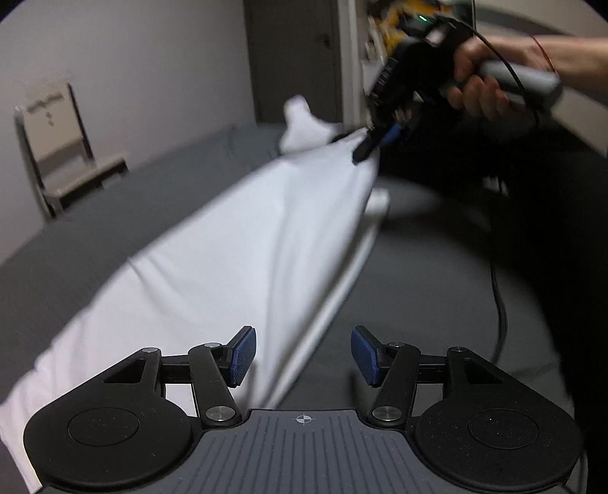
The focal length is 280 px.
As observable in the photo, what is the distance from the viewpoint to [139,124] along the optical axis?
1.448 meters

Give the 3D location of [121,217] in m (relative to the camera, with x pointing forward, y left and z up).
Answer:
(0.371, 0.281, 0.071)

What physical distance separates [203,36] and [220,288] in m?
2.356

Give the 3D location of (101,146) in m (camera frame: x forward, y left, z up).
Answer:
(1.256, 1.185, 0.685)

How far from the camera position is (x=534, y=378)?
5.62 inches

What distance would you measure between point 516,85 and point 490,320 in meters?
0.207

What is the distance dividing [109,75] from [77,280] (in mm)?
1667

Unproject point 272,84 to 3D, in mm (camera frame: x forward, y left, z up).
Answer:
(2256, 289, 1652)

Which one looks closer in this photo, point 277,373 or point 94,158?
point 277,373

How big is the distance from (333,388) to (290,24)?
272.8 cm

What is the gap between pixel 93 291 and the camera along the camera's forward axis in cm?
24.3

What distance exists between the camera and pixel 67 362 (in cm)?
16.8

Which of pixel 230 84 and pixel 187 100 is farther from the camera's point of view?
pixel 230 84

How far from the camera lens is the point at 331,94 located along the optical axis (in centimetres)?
213.5

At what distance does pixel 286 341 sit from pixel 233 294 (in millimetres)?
64

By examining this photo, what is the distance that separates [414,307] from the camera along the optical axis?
209mm

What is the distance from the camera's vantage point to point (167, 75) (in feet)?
4.850

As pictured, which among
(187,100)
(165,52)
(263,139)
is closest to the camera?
(263,139)

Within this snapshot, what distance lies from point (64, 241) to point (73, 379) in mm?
293

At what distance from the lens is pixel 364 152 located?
0.266m

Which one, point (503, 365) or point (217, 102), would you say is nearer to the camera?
point (503, 365)

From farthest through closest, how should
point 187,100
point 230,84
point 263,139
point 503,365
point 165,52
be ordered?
point 230,84 > point 187,100 > point 165,52 > point 263,139 > point 503,365

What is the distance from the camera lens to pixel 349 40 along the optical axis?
68.48 inches
